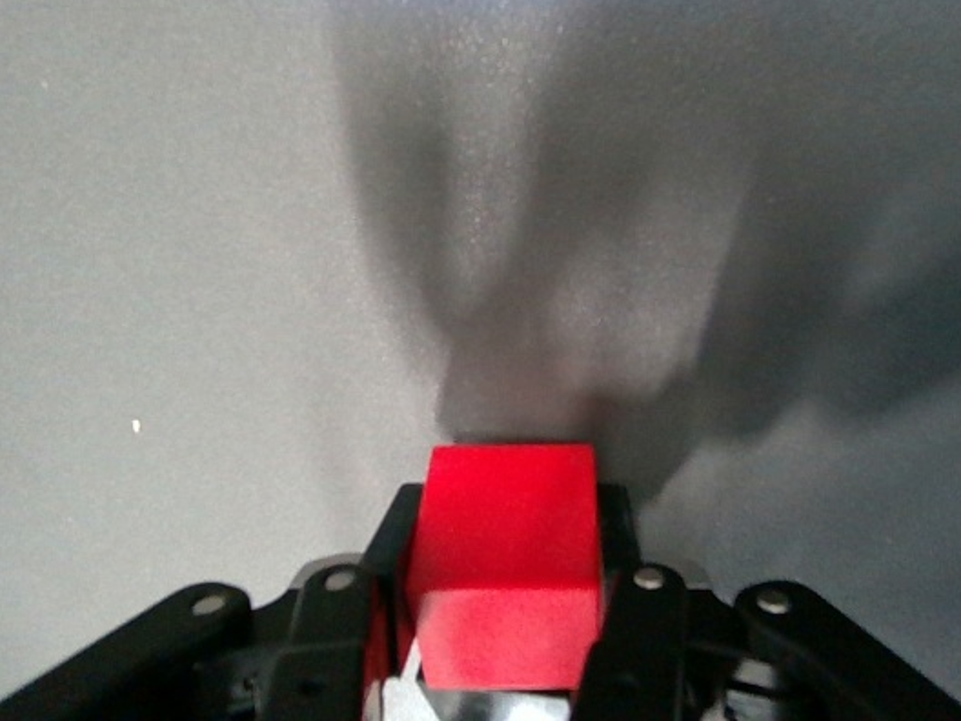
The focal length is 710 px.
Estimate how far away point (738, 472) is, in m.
0.151
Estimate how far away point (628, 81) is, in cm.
10.7
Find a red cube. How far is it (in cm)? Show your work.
Pixel: (508, 539)
Edge pixels: (408, 568), (603, 568)
Apparent size = 603 − 408 = 195 px
True size ≈ 3.5 cm
Distance = focal length × true size ÷ apparent size = 710 × 3.5 ÷ 195 = 12.7 cm
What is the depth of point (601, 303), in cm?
13.1
